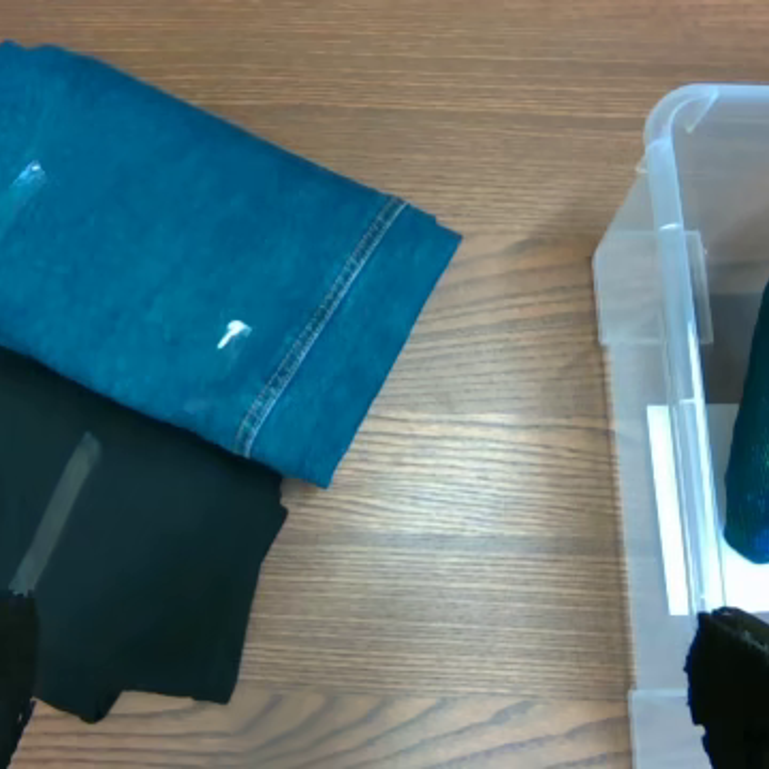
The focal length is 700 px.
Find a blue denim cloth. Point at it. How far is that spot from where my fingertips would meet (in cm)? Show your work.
Where the fingertips would meet: pixel (363, 631), depth ≈ 9.5 cm
Blue denim cloth: pixel (114, 233), depth ≈ 38.6 cm
Forward = object depth - fingertip depth = 38.6 - 9.5 = 29.1 cm
Right of the fingertips ≈ -14.2 cm
Down from the fingertips ≈ -11.9 cm
Distance = √(forward² + right² + down²) = √(29.1² + (-14.2)² + (-11.9)²) = 34.5 cm
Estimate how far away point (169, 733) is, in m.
0.384
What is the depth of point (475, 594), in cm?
40.5
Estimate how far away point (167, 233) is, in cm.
38.8
